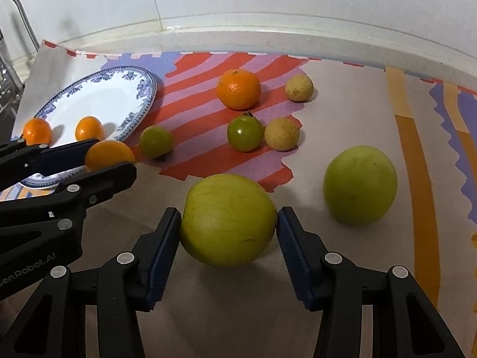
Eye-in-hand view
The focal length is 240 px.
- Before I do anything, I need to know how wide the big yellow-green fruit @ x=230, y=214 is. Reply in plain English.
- The estimated width of the big yellow-green fruit @ x=230, y=214 is 44 millimeters.
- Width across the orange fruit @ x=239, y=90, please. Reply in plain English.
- The orange fruit @ x=239, y=90 has a width of 42 millimeters.
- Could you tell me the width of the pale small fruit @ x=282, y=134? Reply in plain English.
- The physical width of the pale small fruit @ x=282, y=134 comes out to 27 millimeters.
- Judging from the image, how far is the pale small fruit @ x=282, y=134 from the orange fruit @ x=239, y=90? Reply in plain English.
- Taking depth into account, the pale small fruit @ x=282, y=134 and the orange fruit @ x=239, y=90 are 64 millimeters apart.
